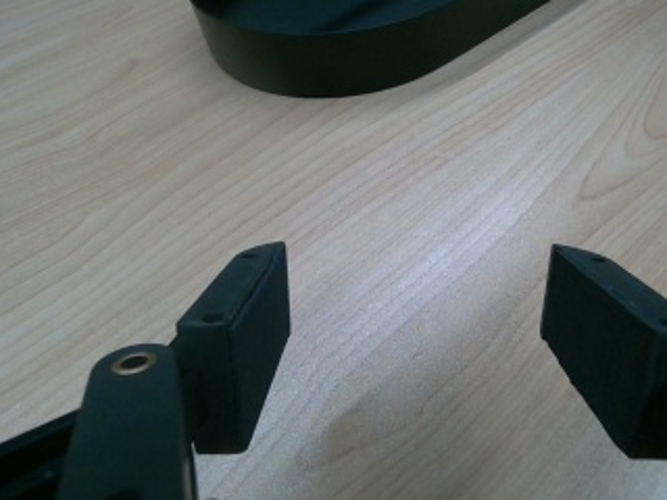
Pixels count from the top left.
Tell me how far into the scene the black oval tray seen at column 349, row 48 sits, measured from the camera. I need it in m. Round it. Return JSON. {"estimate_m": 0.19}
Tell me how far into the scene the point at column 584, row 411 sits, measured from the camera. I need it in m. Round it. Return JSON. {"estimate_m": 0.11}
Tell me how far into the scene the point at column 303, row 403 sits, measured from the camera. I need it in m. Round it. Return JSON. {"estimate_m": 0.13}
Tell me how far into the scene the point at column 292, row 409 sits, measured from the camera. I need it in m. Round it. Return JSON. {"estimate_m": 0.13}
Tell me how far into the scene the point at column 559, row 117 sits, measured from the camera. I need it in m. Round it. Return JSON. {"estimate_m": 0.18}
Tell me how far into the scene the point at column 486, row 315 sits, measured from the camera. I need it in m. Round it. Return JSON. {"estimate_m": 0.13}
